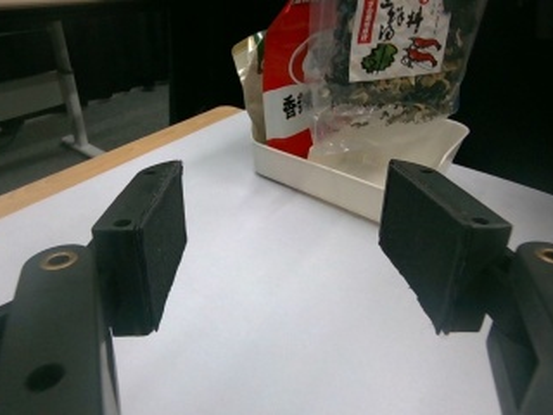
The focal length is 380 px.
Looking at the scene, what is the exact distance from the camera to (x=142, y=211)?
0.081m

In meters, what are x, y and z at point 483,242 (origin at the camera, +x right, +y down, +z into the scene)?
(0.043, 0.007, 0.079)

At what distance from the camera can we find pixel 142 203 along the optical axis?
8.4cm

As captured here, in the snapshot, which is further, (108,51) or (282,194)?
(108,51)

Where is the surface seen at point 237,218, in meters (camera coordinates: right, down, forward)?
(-0.044, 0.012, 0.418)

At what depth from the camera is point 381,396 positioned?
0.866 feet

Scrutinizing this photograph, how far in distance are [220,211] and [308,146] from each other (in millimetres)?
143

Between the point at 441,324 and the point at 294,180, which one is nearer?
the point at 441,324

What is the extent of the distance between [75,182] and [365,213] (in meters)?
0.353

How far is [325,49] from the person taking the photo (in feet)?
1.252

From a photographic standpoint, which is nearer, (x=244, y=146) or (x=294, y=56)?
(x=294, y=56)

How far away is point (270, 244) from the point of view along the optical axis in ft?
1.271

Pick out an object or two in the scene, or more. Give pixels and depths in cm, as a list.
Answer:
- red packet (287,78): 42.7 cm

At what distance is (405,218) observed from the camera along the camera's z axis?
101 mm

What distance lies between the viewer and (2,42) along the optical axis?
5.770ft

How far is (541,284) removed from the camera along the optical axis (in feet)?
0.220

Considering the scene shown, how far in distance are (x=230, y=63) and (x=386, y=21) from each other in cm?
116.9
